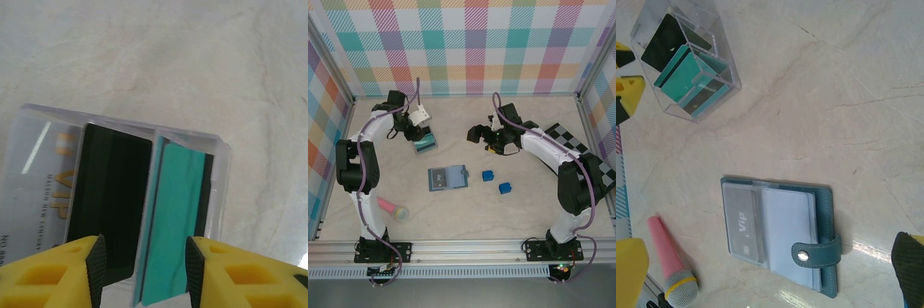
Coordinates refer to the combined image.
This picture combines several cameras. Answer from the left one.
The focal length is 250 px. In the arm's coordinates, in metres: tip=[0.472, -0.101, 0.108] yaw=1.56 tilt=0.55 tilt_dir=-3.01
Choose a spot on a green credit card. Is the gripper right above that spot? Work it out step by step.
Green credit card: at (173, 217)
Going straight down, the gripper lands at: (151, 231)
Error right in the image ≈ 0.012 m
Error up in the image ≈ 0.004 m
Image right, in the arm's axes = (cos(yaw), sin(yaw)) = (cos(1.56), sin(1.56)) = (0.011, 1.000)
Image up, in the arm's axes = (-sin(yaw), cos(yaw)) = (-1.000, 0.011)
Move = error right × image right + error up × image up = 0.012 × (0.011, 1.000) + 0.004 × (-1.000, 0.011) = (-0.004, 0.012) m
New position = tip + move = (0.472, -0.101) + (-0.004, 0.012) = (0.468, -0.089) m
Distance to move = √((-0.004)² + 0.012²) = 0.013 m
Lined up (within 0.02 m)? 0.013 < 0.02, so yes
